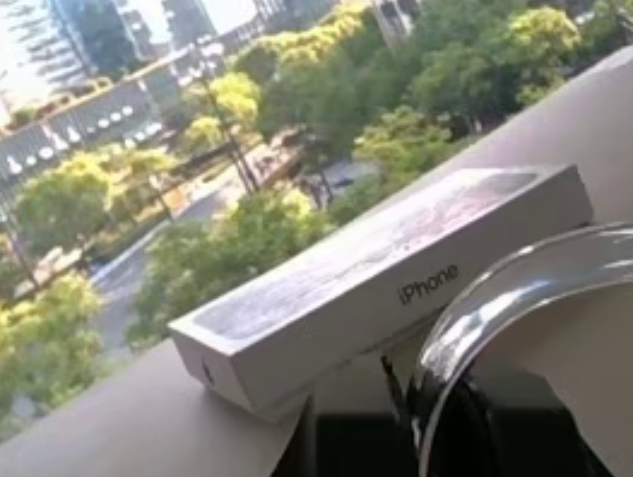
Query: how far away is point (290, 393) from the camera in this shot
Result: The range from the camera to point (290, 393) is 37.3 cm.
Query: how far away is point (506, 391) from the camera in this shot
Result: The range from the camera to point (506, 391) is 8.1 cm.
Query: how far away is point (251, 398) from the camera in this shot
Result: The range from the camera to point (251, 398) is 37.0 cm.
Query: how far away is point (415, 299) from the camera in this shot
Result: The range from the camera to point (415, 299) is 39.5 cm.
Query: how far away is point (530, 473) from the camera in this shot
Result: The range from the camera to point (530, 473) is 7.0 cm.
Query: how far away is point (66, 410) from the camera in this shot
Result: The range from the camera to point (66, 410) is 47.8 cm.
